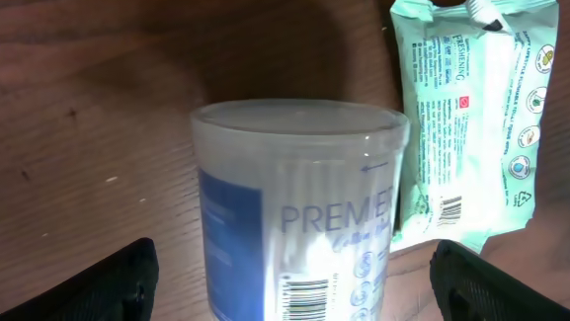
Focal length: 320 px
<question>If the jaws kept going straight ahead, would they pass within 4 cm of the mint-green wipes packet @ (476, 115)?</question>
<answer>No.</answer>
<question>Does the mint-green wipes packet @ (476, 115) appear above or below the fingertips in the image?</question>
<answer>Above.</answer>
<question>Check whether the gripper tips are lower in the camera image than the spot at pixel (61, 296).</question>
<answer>No.</answer>
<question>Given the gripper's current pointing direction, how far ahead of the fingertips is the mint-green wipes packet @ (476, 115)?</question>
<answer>2.6 in.</answer>
